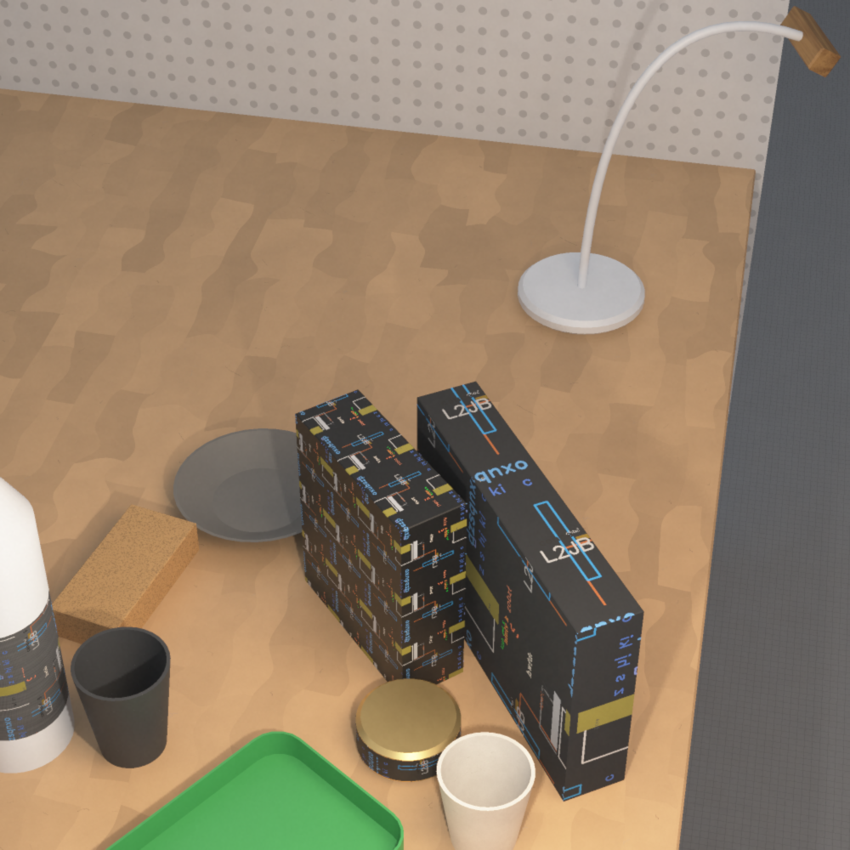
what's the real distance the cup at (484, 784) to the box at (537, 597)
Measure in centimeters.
16
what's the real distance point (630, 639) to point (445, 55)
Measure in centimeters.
101
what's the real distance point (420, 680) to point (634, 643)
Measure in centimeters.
22
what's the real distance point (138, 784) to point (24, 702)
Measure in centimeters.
12
